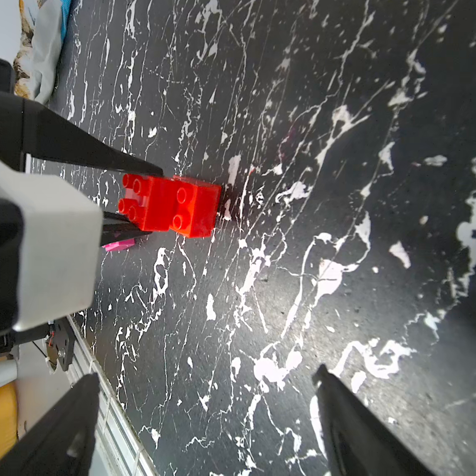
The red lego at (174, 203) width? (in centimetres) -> That'd be about 3.1 cm.
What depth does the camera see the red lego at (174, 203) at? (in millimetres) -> Its depth is about 174 mm.
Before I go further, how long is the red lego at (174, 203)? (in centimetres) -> Roughly 5.9 cm.
